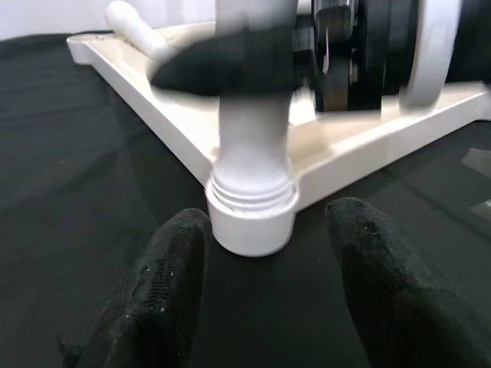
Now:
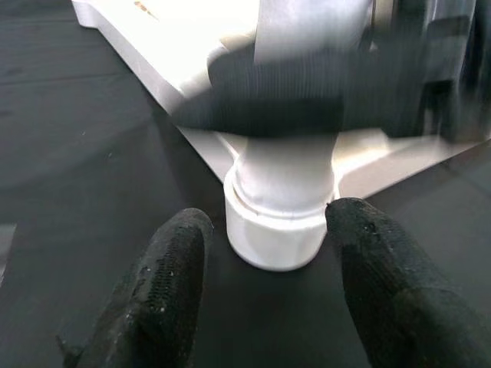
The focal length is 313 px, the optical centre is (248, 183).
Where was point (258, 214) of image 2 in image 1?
moved
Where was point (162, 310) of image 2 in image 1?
on the gripper
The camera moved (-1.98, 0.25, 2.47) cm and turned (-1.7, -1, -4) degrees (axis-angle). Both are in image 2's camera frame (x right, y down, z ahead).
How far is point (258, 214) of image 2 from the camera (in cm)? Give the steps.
Same point in image 1: it moved, so can't triangulate
Depth by eye: about 14.2 cm
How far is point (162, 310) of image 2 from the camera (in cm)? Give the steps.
Same point in image 1: it moves with the camera, so can't triangulate
Depth by eye: about 6.1 cm
